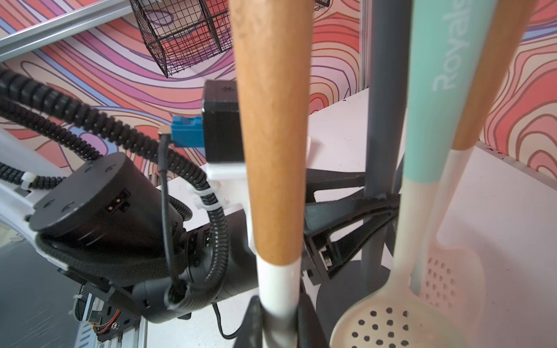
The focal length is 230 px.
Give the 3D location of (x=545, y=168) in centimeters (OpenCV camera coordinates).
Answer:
(48.7, -0.8, 42.8)

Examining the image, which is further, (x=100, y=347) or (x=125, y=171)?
(x=100, y=347)

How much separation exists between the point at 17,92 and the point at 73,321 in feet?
1.722

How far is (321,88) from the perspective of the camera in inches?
28.95

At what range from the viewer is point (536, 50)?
384 mm

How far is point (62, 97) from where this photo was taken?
3.56 inches

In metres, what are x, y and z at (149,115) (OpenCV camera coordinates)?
(-0.334, -0.141, 0.601)

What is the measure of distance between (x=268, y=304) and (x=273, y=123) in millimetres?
61

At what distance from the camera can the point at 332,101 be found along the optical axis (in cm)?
77.7

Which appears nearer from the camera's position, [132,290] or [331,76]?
[132,290]

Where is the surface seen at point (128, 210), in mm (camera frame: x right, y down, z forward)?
(-87, 20, 134)

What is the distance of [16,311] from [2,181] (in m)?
0.511

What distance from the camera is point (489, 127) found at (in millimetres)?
491

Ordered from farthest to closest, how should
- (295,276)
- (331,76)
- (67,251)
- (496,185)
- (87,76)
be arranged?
(331,76), (87,76), (496,185), (67,251), (295,276)

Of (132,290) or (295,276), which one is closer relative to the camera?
(295,276)

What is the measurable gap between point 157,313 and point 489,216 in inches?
19.27

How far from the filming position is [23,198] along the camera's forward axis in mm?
175

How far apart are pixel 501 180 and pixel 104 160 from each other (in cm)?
58.3

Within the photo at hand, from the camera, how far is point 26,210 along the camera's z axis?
17.7 centimetres

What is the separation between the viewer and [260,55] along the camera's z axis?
0.048 meters

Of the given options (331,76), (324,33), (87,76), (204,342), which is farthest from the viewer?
(331,76)

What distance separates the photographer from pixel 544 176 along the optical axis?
42.3 cm

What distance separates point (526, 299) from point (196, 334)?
466 mm
